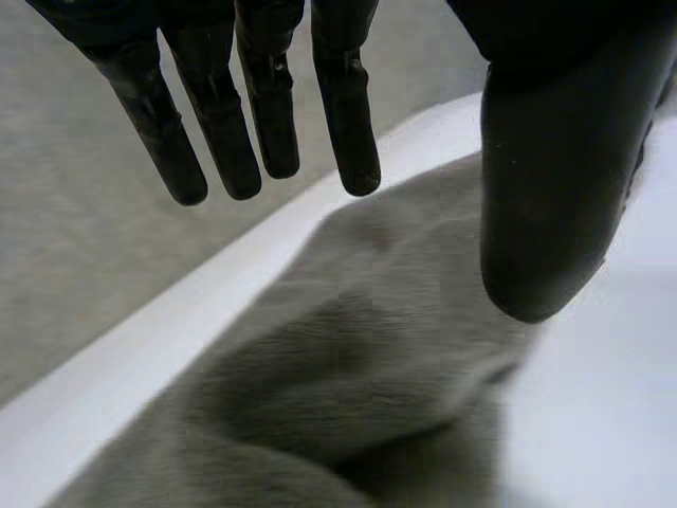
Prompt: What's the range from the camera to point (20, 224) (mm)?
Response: 531

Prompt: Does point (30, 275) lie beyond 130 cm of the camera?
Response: no

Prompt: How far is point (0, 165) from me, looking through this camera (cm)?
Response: 51.8

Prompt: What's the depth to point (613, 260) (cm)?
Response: 23.3

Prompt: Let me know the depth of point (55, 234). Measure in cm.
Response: 55.5

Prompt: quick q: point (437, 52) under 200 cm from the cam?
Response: yes

